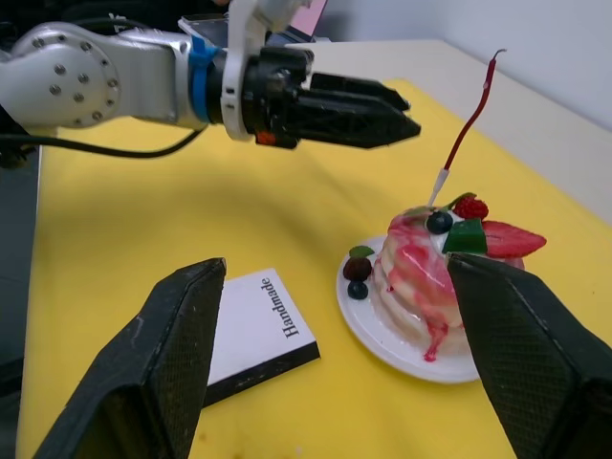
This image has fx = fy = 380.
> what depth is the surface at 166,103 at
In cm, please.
24.4 cm
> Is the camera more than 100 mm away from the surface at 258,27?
yes
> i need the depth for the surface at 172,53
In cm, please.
23.1 cm
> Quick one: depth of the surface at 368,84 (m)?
0.246 m
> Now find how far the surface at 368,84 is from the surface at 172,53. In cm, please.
12.8 cm
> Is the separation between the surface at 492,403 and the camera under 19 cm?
yes
